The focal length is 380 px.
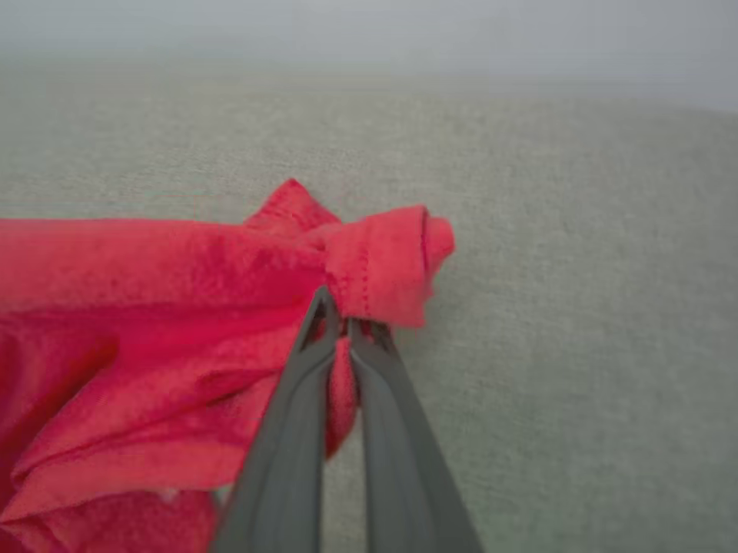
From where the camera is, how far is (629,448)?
138mm

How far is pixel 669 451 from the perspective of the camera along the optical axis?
138 millimetres

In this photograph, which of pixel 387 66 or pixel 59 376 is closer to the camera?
pixel 59 376

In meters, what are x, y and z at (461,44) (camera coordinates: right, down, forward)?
(0.095, -0.239, 0.385)

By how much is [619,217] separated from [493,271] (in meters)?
0.072

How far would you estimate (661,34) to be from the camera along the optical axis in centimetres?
34.5

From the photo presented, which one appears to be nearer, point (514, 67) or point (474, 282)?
point (474, 282)

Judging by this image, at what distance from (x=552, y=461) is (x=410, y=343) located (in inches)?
2.53

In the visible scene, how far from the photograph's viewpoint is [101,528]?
0.112 metres

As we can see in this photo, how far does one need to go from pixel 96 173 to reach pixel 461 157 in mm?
211

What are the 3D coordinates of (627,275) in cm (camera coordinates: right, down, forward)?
(11.3, -0.1, 17.0)

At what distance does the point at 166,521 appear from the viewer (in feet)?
0.389

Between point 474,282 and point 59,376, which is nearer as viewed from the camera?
point 59,376

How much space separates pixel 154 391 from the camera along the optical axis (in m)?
0.118

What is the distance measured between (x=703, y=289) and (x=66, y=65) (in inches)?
17.65

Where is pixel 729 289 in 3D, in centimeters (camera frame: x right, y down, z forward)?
(15.7, 0.6, 16.8)

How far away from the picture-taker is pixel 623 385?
149 mm

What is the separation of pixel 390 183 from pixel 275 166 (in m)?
0.065

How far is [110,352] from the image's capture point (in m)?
0.127

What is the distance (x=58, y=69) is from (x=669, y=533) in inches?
18.27

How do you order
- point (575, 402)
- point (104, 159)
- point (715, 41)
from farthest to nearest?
point (715, 41), point (104, 159), point (575, 402)

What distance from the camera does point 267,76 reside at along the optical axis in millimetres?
257

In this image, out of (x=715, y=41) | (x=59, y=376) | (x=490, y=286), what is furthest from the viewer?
(x=715, y=41)
